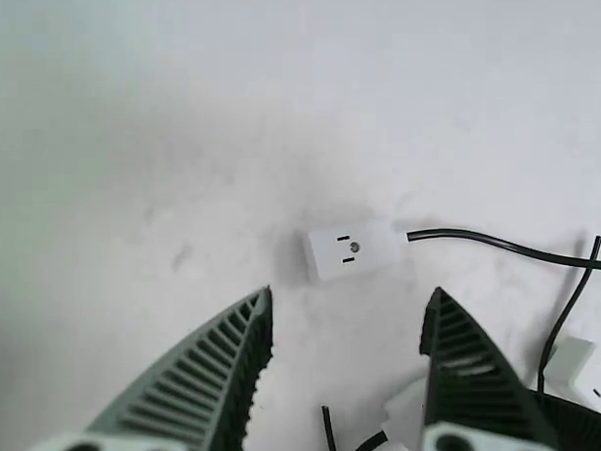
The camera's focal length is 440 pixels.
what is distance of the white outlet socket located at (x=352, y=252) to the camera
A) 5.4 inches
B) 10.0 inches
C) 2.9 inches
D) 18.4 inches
B
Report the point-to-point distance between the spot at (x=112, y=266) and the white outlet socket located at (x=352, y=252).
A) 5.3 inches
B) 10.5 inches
A
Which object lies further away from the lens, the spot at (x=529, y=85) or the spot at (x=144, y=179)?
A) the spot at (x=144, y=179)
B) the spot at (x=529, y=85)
B
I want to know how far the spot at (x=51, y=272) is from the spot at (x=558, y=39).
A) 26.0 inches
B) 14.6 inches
B
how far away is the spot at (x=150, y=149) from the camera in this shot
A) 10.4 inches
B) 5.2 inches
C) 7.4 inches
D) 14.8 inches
A
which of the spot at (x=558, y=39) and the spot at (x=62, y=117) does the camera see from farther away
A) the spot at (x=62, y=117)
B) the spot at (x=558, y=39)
B
